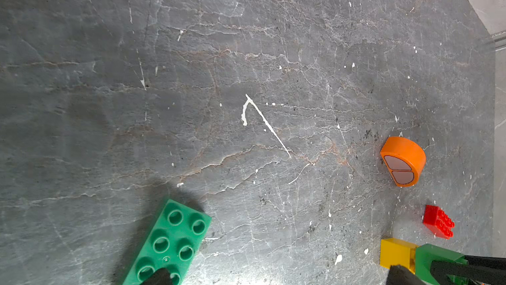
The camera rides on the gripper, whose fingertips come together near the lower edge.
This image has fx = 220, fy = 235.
The long green brick located at (167, 244) is located 8.2cm from the end effector's fingertips.
